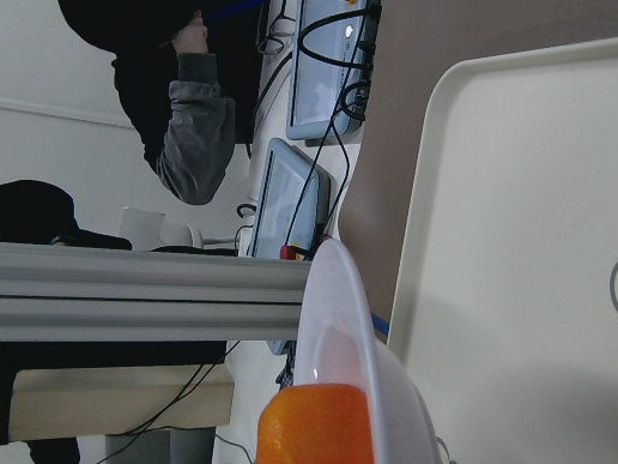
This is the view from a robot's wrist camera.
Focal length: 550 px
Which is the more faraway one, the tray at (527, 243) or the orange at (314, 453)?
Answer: The tray
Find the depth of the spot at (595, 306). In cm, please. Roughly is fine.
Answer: 24 cm
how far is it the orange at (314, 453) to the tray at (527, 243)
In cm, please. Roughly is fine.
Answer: 17 cm
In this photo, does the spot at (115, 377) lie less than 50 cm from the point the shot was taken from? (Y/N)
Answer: N
